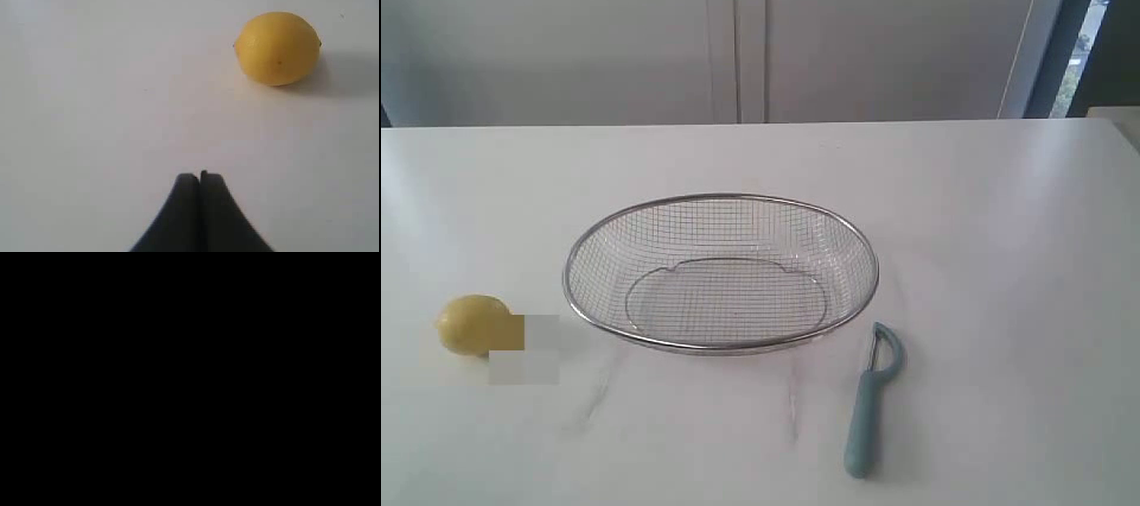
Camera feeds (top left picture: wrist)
The vertical component of the lemon near (277, 49)'s offset from the gripper axis, in the wrist image, is 0.003 metres up.
The fingertips would draw level with the lemon near (277, 49) after a forward move of 0.173 metres.
To line up with the lemon near (277, 49), the gripper must shift right.
